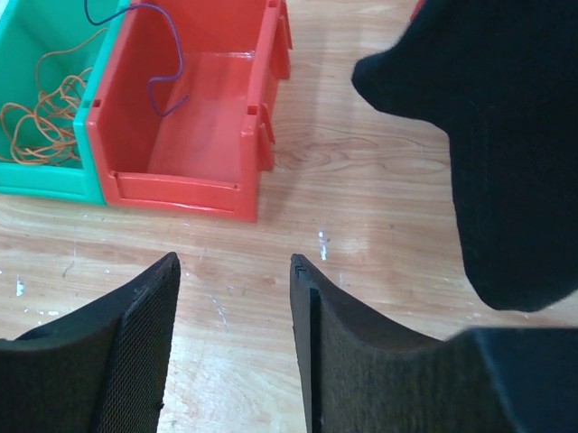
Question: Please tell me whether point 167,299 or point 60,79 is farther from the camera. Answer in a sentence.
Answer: Checking point 167,299 against point 60,79, the farther from the camera turns out to be point 60,79.

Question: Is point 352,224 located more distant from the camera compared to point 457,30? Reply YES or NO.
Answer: YES

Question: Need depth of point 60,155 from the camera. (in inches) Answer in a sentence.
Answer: The z-distance from the camera to point 60,155 is 12.2 inches.

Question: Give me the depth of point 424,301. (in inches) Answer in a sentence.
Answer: The estimated depth of point 424,301 from the camera is 10.5 inches.

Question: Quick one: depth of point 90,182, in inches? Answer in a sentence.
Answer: In camera coordinates, point 90,182 has a depth of 11.0 inches.

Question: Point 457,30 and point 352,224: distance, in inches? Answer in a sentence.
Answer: The real-world distance between point 457,30 and point 352,224 is approximately 7.7 inches.

